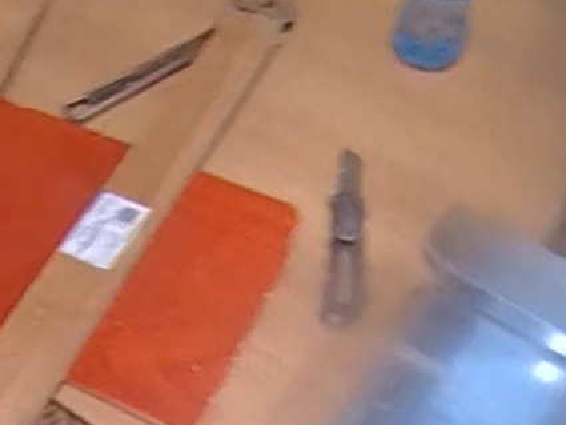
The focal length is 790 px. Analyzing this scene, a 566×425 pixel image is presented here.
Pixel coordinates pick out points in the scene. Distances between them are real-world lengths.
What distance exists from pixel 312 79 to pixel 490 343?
1.063 ft

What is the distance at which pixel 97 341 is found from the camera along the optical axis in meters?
0.533

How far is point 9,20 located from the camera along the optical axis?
73.0cm

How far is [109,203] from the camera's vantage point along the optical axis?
57.9 centimetres

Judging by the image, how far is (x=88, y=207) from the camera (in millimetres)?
579

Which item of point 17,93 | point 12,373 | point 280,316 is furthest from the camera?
point 17,93

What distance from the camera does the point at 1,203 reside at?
1.915ft

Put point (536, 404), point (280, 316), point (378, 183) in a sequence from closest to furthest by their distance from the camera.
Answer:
point (536, 404)
point (280, 316)
point (378, 183)

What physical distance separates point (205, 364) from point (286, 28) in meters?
0.352

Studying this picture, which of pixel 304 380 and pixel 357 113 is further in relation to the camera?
pixel 357 113

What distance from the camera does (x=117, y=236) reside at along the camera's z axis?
566 millimetres

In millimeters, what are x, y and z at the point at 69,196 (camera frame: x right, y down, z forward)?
(-164, -12, 601)

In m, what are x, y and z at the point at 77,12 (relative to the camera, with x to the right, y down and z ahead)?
(-0.186, -0.181, 0.700)

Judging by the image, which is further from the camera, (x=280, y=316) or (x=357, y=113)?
(x=357, y=113)

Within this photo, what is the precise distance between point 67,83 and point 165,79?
0.355 ft

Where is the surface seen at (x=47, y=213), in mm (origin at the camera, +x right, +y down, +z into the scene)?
(-180, 1, 593)

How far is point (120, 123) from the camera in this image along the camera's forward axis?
2.192 feet

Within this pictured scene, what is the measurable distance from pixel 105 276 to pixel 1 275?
0.284ft

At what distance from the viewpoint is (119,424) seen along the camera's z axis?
0.494 m

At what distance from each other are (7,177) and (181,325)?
18.1 cm

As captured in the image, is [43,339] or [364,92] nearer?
[43,339]

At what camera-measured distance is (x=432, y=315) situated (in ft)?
1.567

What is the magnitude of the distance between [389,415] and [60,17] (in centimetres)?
46.7
